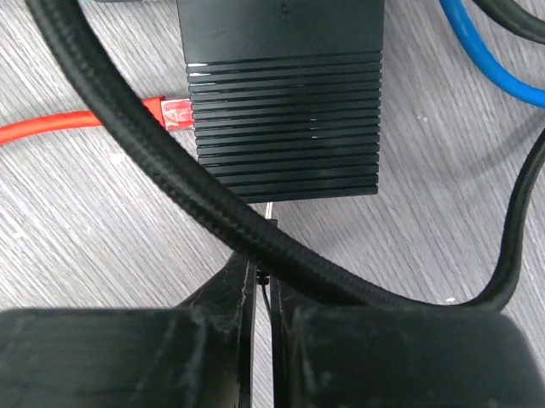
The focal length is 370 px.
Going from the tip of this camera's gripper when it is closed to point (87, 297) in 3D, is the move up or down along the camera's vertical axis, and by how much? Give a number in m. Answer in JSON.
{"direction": "down", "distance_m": 0.029}

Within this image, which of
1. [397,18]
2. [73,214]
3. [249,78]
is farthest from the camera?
[73,214]

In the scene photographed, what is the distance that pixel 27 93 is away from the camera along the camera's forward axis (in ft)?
0.49

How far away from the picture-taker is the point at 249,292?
0.09 metres

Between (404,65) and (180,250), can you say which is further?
(180,250)

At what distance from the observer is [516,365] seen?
3.1 centimetres

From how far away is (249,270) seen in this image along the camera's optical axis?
0.341 ft

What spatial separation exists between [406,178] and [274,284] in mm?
99

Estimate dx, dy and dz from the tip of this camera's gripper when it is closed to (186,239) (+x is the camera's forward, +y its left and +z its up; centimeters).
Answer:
(2.3, 3.7, 0.1)

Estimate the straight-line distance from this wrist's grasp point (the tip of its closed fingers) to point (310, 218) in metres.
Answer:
0.03

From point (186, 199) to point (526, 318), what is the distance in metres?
0.21

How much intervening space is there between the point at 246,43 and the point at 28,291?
0.520 ft

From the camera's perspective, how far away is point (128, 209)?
16.7 centimetres

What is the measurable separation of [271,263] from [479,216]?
5.73 inches

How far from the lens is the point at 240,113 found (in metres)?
0.12

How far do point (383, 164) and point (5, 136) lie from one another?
0.16 meters

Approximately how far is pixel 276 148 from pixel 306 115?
1.5 centimetres

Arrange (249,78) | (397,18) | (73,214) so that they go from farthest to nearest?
(73,214), (397,18), (249,78)

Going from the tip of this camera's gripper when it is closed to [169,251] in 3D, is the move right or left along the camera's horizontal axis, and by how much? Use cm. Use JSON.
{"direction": "left", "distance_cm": 4.5}

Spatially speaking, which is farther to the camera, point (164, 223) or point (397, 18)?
point (164, 223)

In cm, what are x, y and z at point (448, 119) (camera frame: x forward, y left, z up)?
(15.8, -7.6, 3.6)

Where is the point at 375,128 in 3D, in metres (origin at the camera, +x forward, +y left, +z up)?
(0.124, -0.035, 0.025)

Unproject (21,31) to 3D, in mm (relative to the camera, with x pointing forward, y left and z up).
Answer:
(143, 98, 68)

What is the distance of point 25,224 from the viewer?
0.17 meters

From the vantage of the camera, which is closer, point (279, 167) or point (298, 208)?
point (279, 167)

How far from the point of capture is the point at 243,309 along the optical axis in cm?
7.6

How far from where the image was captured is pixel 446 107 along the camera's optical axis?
156 mm
